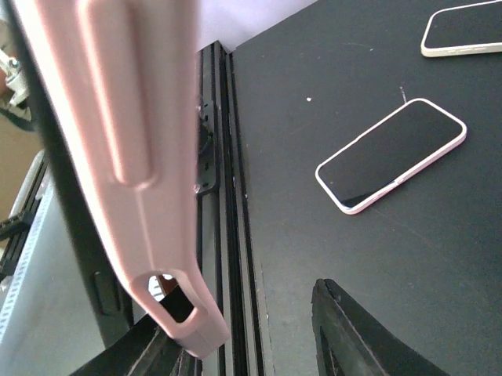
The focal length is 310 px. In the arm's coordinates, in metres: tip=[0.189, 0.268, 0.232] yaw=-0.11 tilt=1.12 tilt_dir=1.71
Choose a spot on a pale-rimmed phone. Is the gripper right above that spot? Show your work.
Pale-rimmed phone: pixel (463, 31)
Going straight down, the gripper lands at: (256, 295)
Error right in the picture ~ 0.182 m
Error up in the picture ~ 0.346 m
Picture right, in the arm's axes = (cos(yaw), sin(yaw)) = (cos(-0.11), sin(-0.11)) = (0.994, -0.110)
Picture up, in the arm's axes = (-sin(yaw), cos(yaw)) = (0.110, 0.994)
Move = error right * picture right + error up * picture up = 0.182 * (0.994, -0.110) + 0.346 * (0.110, 0.994) = (0.219, 0.324) m
New position = tip + move = (0.189, 0.268) + (0.219, 0.324) = (0.408, 0.592) m
Length of the move = sqrt(0.219**2 + 0.324**2) = 0.391 m
Lined up (within 0.02 m)? 0.391 >= 0.02, so no
